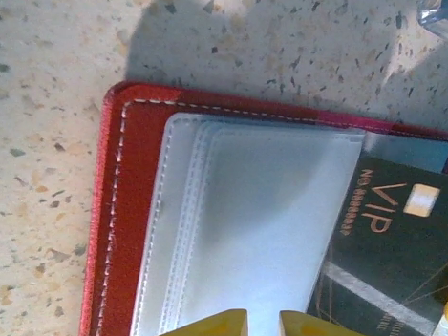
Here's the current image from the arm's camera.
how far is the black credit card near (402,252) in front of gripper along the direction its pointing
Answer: about 45 mm
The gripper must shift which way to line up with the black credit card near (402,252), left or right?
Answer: right
